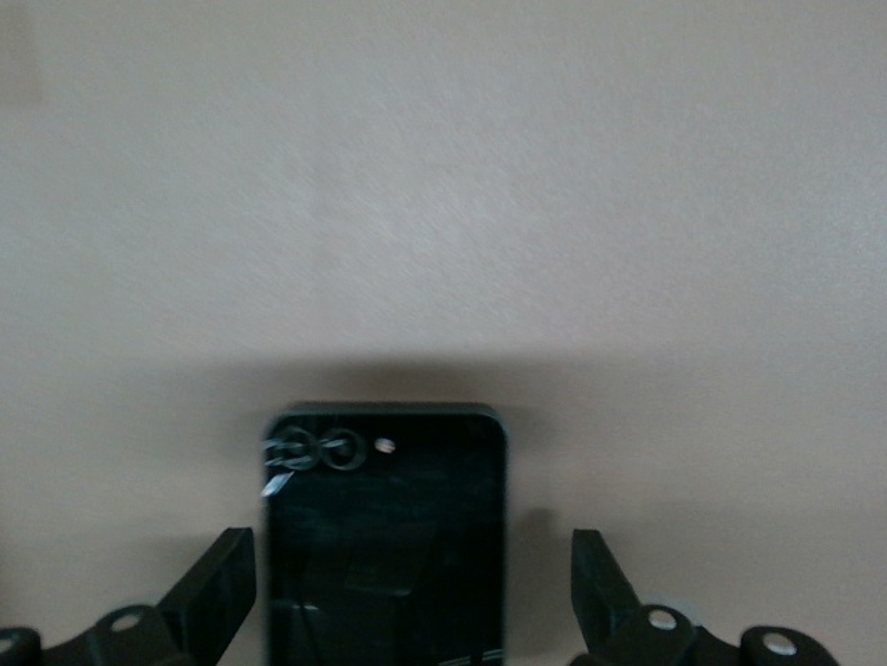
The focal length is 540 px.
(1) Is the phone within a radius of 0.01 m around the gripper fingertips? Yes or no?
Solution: No
